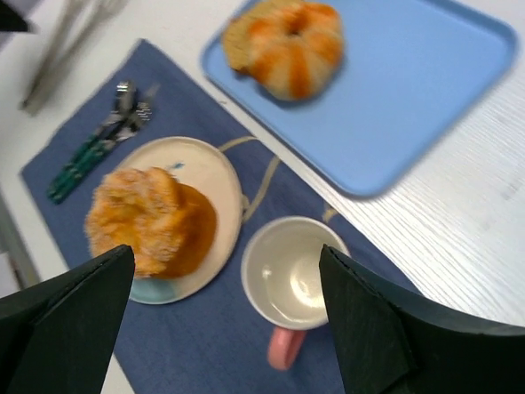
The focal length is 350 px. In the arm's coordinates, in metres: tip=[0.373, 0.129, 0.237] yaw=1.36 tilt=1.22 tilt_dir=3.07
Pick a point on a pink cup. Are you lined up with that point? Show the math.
Pink cup: pixel (281, 258)
Where the gripper would land if lowered vertically: (301, 289)
Offset right in the picture: about -0.012 m
Offset up in the picture: about 0.024 m
Picture right, in the arm's axes = (cos(yaw), sin(yaw)) = (cos(1.36), sin(1.36)) = (0.209, 0.978)
Picture up, in the arm's axes = (-sin(yaw), cos(yaw)) = (-0.978, 0.209)
Move = offset right * picture right + offset up * picture up = -0.012 * (0.209, 0.978) + 0.024 * (-0.978, 0.209) = (-0.026, -0.007) m
New position = tip + move = (0.373, 0.129) + (-0.026, -0.007) = (0.347, 0.122) m
Length of the move = sqrt((-0.026)^2 + (-0.007)^2) = 0.027 m
Lined up (within 0.02 m)? 0.027 >= 0.02, so no
